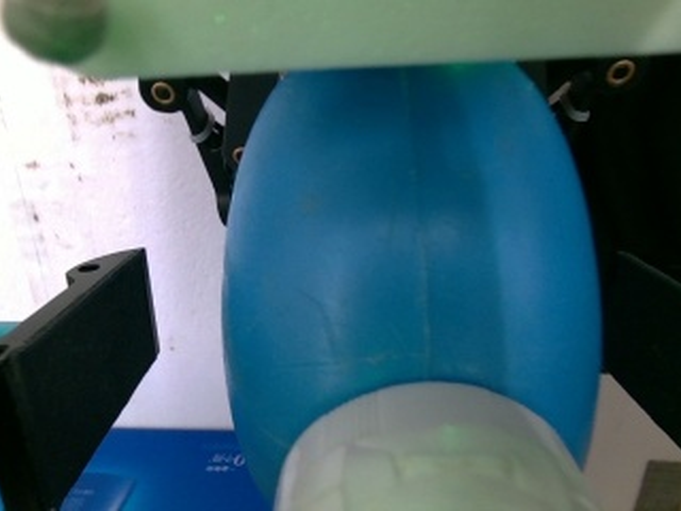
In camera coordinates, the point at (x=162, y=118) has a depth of 0.257 meters.
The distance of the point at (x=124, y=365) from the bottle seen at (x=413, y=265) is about 0.059 meters.
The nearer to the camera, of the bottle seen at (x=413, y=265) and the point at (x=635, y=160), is the bottle seen at (x=413, y=265).
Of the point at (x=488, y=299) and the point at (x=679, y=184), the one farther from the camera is the point at (x=679, y=184).
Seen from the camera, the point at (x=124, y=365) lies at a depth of 0.087 meters.
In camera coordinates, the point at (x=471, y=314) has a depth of 0.065 meters.
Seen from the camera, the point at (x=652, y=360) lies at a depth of 0.083 meters.
